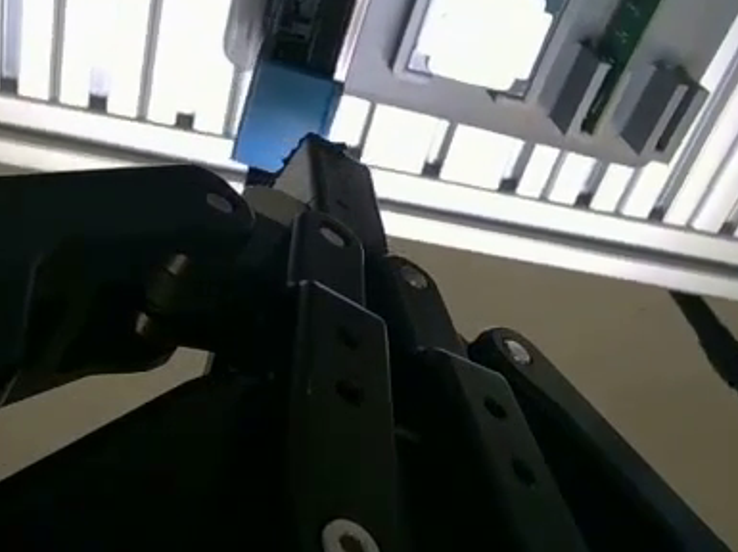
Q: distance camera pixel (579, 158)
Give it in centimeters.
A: 36.9 centimeters.
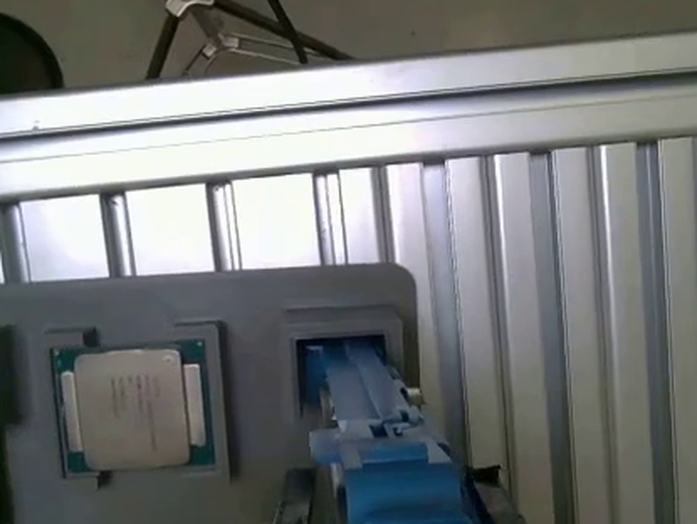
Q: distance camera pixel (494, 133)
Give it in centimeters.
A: 24.6 centimeters.
